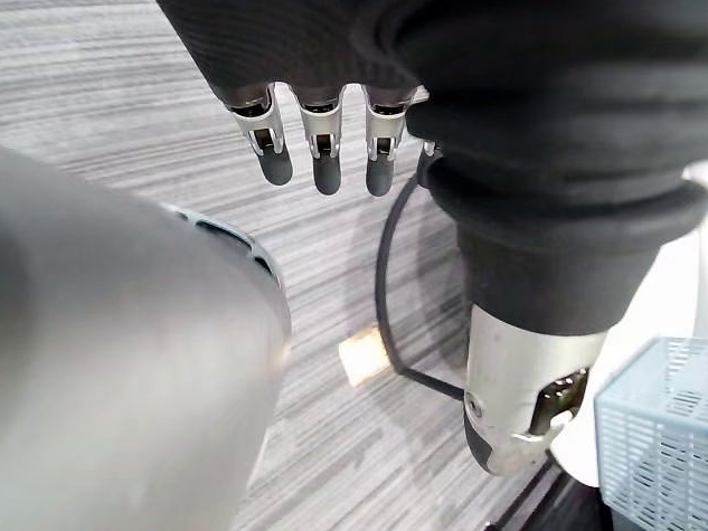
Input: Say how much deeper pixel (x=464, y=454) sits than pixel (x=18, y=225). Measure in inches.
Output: 30.5 inches
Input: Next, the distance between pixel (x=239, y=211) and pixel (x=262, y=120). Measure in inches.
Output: 20.4 inches
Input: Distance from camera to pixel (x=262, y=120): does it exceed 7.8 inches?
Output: no
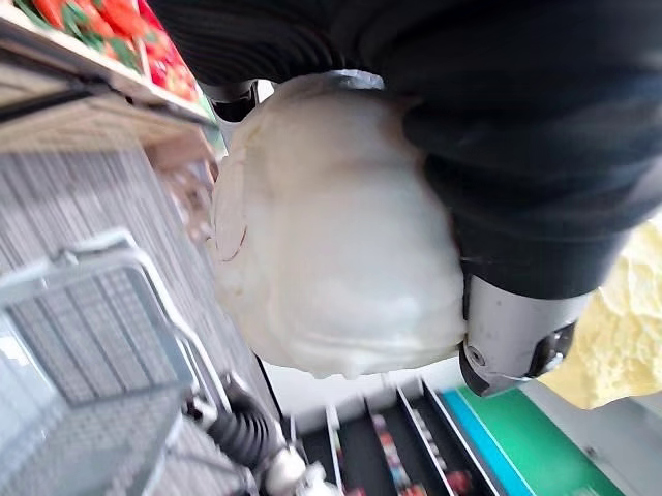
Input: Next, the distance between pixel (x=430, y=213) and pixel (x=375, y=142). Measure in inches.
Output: 0.8 inches
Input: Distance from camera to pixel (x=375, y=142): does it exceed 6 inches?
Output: no
